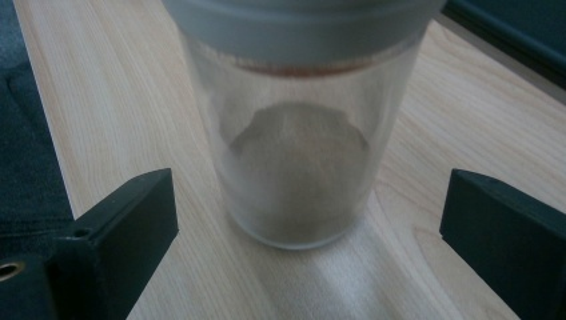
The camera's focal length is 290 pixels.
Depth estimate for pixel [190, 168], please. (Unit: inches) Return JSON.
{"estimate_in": 4.3}

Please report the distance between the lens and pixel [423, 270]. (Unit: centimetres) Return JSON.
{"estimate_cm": 8.9}

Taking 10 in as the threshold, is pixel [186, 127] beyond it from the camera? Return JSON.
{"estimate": false}

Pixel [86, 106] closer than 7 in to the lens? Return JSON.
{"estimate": true}

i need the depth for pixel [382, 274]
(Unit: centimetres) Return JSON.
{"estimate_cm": 8.8}

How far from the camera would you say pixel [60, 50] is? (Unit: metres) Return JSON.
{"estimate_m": 0.144}

